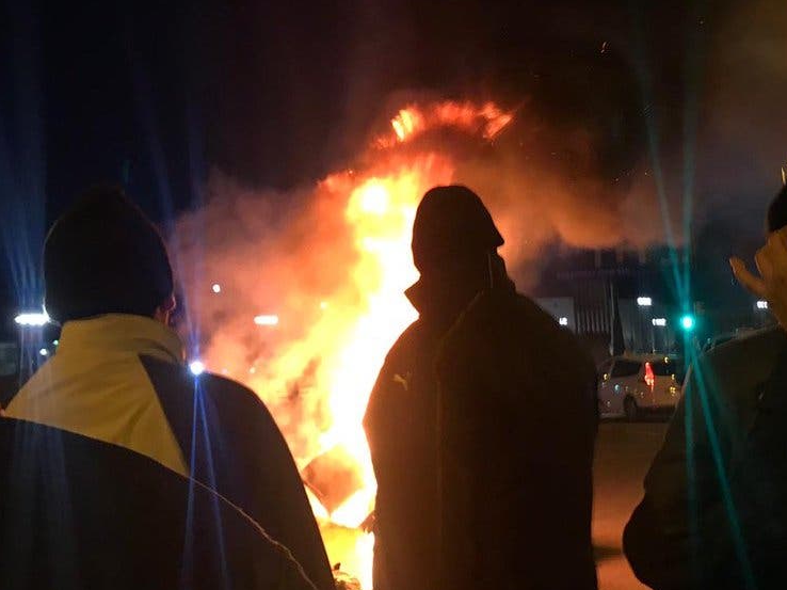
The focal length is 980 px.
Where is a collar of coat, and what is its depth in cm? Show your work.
Location: (119, 337)
Opposite edges: (59, 334), (182, 341)
Size in pixels = √((182 - 59)² + (341 - 334)²) = 123 px
Real size ≈ 21.9 cm
Depth = focal length × real size / size in pixels = 980 × 21.9 / 123 = 174.5 cm
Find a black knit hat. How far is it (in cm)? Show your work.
Location: (106, 259)
Opposite edges: (101, 313), (109, 186)
Size in pixels = √((109 - 101)² + (313 - 186)²) = 127 px
Real size ≈ 24.0 cm
Depth = focal length × real size / size in pixels = 980 × 24.0 / 127 = 185.2 cm
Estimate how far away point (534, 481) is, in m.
2.154
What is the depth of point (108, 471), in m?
0.781
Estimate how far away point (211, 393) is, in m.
1.609
